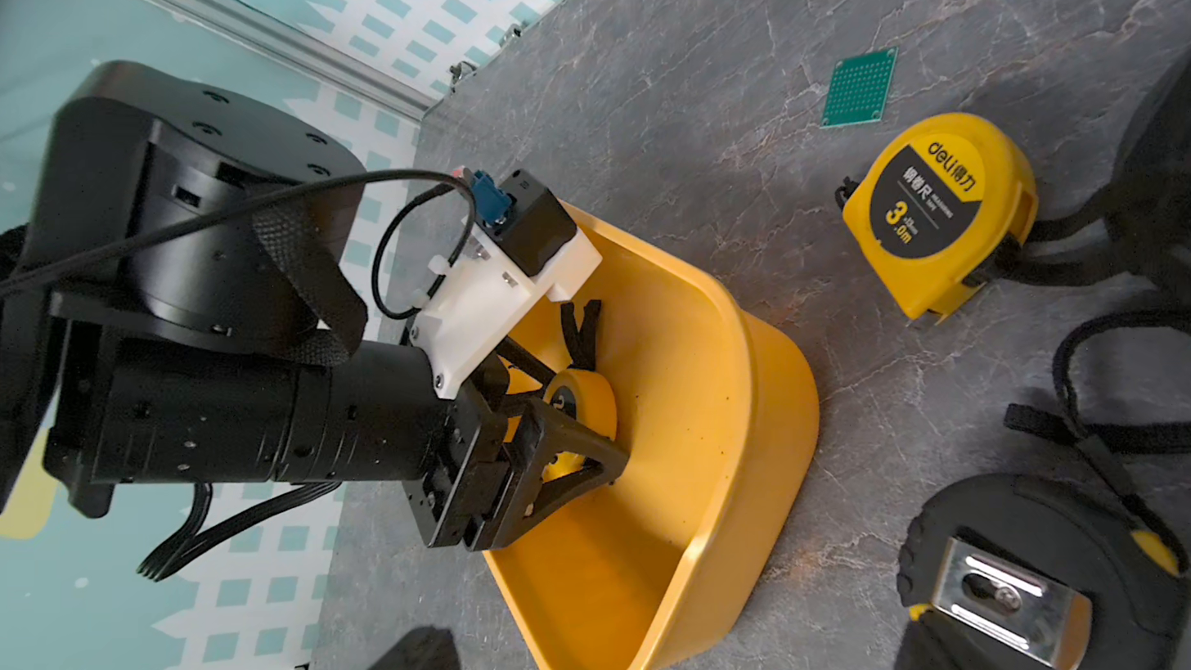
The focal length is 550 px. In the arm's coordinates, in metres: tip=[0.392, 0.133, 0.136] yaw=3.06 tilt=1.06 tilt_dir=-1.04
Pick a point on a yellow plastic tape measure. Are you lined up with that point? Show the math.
Yellow plastic tape measure: at (946, 191)
Spot straight below the gripper: (917, 626)
Offset right in the picture ~ 0.028 m
Offset up in the picture ~ 0.123 m
Picture right, in the arm's axes = (cos(yaw), sin(yaw)) = (cos(3.06), sin(3.06)) = (-0.997, 0.082)
Picture up, in the arm's axes = (-sin(yaw), cos(yaw)) = (-0.082, -0.997)
Move = offset right * picture right + offset up * picture up = 0.028 * (-0.997, 0.082) + 0.123 * (-0.082, -0.997) = (-0.038, -0.120) m
Goal = tip + move = (0.392, 0.133) + (-0.038, -0.120) = (0.354, 0.013) m
Distance to move = sqrt((-0.038)**2 + (-0.120)**2) = 0.126 m
Lined up (within 0.02 m)? 0.126 >= 0.02, so no
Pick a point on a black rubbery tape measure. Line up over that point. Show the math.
Black rubbery tape measure: at (1012, 546)
Spot straight below the gripper: (917, 626)
Offset right in the picture ~ 0.029 m
Offset up in the picture ~ 0.020 m
Picture right, in the arm's axes = (cos(yaw), sin(yaw)) = (cos(3.06), sin(3.06)) = (-0.997, 0.082)
Picture up, in the arm's axes = (-sin(yaw), cos(yaw)) = (-0.082, -0.997)
Move = offset right * picture right + offset up * picture up = 0.029 * (-0.997, 0.082) + 0.020 * (-0.082, -0.997) = (-0.031, -0.018) m
Goal = tip + move = (0.392, 0.133) + (-0.031, -0.018) = (0.361, 0.115) m
Distance to move = sqrt((-0.031)**2 + (-0.018)**2) = 0.036 m
Lined up already (within 0.02 m)? 0.036 >= 0.02, so no
